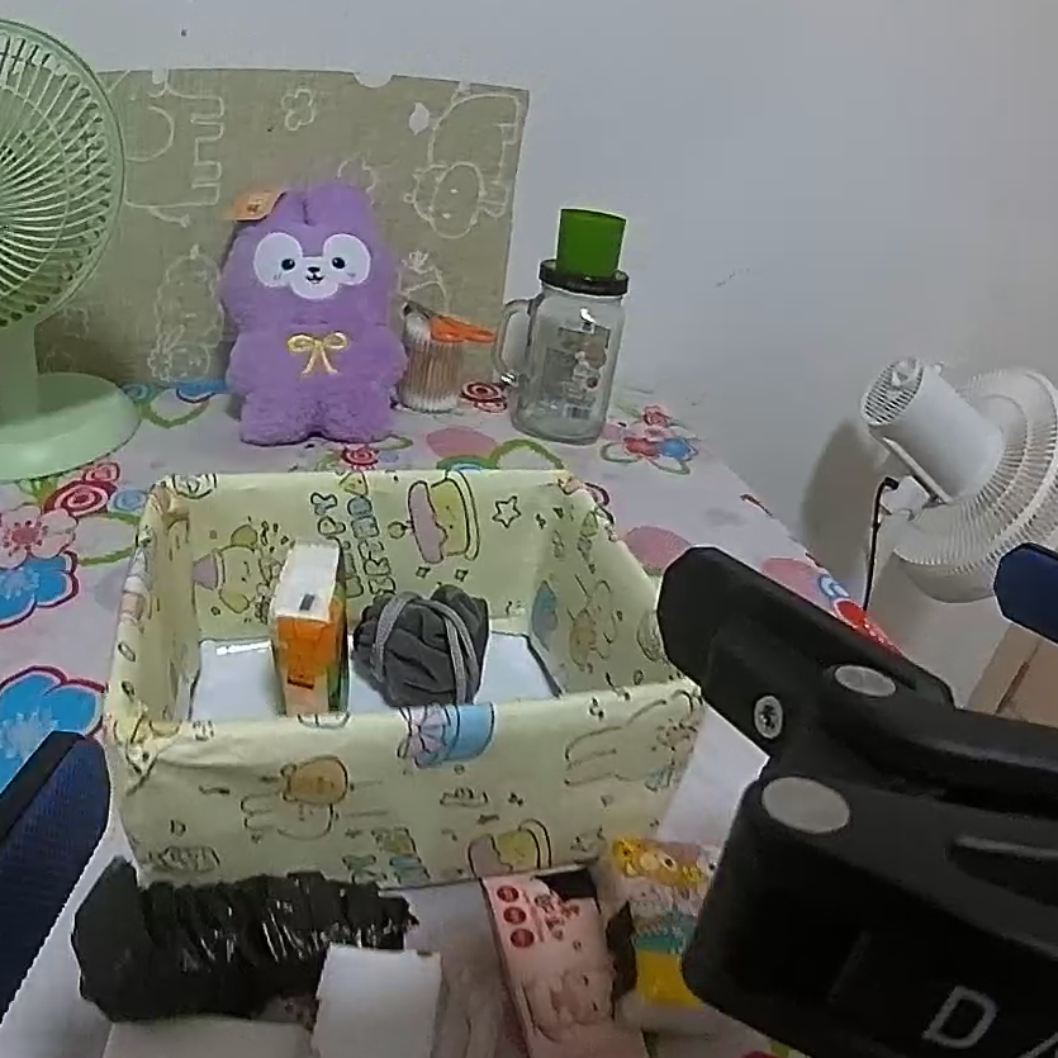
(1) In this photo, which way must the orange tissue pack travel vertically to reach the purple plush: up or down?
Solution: up
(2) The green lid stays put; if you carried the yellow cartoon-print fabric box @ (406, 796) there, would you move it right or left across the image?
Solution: right
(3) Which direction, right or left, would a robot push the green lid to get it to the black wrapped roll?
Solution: left
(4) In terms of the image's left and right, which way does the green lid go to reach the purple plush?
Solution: left
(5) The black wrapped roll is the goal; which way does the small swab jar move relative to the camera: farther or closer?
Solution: closer
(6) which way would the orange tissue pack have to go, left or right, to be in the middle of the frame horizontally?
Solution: right
